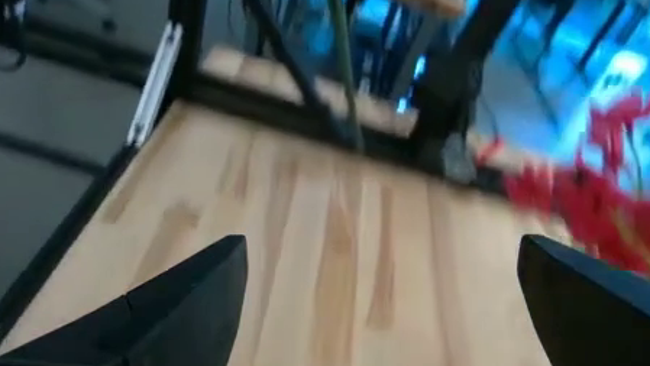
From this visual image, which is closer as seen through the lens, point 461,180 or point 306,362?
point 306,362

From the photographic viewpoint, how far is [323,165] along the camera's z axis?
645mm

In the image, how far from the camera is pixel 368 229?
57.5 centimetres

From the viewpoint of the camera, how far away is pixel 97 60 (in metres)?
0.650

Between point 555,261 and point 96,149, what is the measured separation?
1899mm

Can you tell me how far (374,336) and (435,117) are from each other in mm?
328

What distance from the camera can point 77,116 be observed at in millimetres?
1867

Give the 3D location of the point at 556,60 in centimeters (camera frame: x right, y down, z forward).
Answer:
(216.4, -114.8, 424.9)

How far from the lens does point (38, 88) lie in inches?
75.66

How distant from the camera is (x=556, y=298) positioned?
0.089 metres

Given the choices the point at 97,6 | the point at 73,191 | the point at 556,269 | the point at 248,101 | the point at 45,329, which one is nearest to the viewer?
the point at 556,269

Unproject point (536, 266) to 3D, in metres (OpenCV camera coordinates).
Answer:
(0.044, 0.018, 0.096)

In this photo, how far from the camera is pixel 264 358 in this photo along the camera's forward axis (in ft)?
1.352

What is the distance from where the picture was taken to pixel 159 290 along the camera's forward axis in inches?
3.06

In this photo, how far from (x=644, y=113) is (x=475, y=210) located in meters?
0.452

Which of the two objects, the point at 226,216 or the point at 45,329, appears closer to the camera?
the point at 45,329

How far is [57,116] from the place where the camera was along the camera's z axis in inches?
72.24

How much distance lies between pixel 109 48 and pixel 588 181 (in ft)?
2.143

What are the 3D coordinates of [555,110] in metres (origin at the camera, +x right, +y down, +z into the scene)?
(1.692, -0.531, 3.350)

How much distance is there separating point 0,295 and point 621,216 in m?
0.439

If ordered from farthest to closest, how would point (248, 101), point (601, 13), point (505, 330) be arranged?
point (601, 13) > point (248, 101) > point (505, 330)

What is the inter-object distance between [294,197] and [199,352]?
499mm

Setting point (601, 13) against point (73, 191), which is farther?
point (601, 13)
